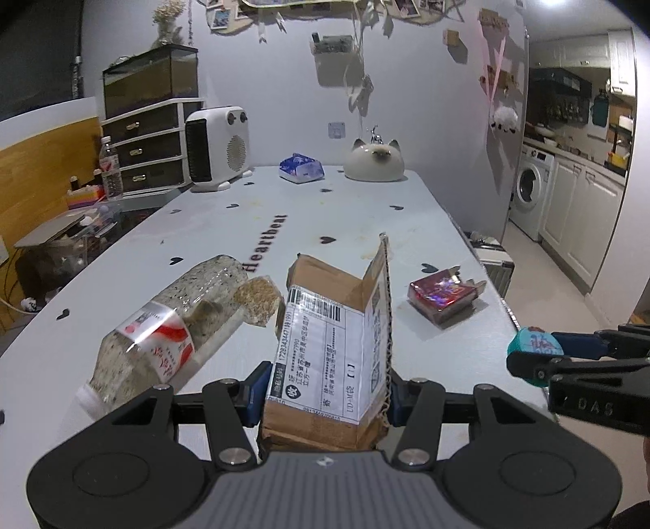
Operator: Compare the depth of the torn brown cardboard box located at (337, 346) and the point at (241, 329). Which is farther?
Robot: The point at (241, 329).
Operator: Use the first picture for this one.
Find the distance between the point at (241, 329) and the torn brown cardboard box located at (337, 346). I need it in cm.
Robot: Approx. 20.3cm.
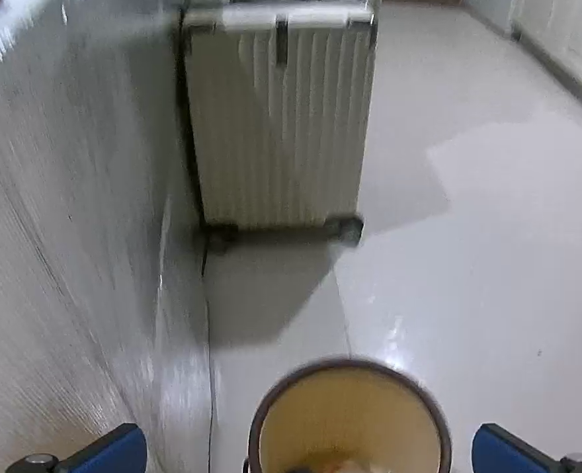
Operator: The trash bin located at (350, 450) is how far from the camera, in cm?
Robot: Approx. 78.7cm.
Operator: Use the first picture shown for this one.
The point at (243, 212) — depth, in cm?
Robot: Approx. 62.2cm.
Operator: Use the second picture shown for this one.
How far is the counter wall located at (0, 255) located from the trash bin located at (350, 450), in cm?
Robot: Approx. 73.5cm.
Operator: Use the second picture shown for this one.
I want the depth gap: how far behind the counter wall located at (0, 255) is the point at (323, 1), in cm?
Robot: Approx. 68.8cm.
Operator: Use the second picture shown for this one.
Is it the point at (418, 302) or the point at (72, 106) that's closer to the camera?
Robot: The point at (72, 106).
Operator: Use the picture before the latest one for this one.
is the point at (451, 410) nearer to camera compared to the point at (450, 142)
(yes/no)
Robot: Yes.
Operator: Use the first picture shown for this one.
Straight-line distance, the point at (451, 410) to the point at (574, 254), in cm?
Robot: Approx. 248.7cm.
